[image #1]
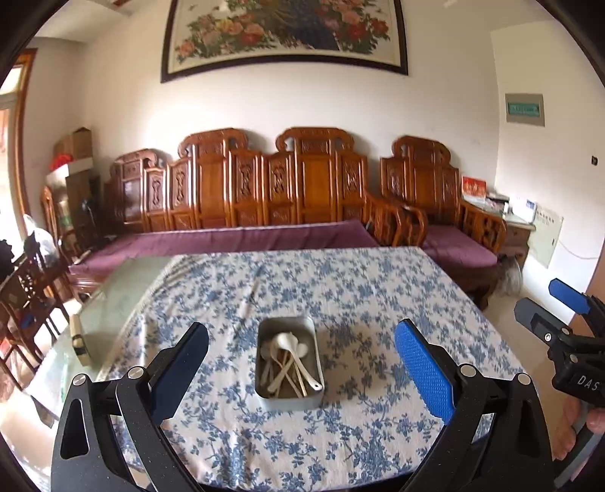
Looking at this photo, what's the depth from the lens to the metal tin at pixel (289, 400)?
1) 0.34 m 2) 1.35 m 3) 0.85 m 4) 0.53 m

1

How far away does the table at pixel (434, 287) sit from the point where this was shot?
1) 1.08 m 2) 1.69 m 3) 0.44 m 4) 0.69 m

4

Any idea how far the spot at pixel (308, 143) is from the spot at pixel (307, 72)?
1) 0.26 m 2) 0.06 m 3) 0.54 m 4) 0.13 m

3

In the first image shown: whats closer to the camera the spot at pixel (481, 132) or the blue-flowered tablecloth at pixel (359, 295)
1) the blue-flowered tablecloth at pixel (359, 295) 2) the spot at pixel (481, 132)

1

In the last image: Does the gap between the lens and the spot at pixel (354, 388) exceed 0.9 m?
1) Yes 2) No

2

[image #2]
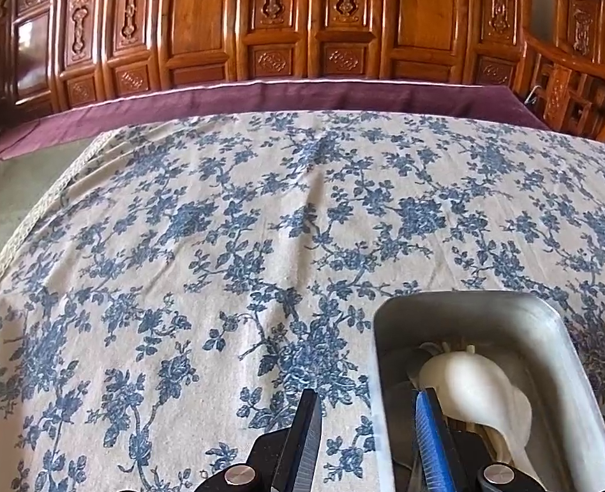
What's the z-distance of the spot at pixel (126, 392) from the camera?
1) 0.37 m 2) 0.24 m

2

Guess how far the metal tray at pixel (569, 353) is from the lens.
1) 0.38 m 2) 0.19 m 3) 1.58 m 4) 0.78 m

2

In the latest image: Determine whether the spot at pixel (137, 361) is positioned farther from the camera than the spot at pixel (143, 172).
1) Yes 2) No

2

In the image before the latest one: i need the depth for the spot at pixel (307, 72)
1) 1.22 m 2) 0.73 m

1

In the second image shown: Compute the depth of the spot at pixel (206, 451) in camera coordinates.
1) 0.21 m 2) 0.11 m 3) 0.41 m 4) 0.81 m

1

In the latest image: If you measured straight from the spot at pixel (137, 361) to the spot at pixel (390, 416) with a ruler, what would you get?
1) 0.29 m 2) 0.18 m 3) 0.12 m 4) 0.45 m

2

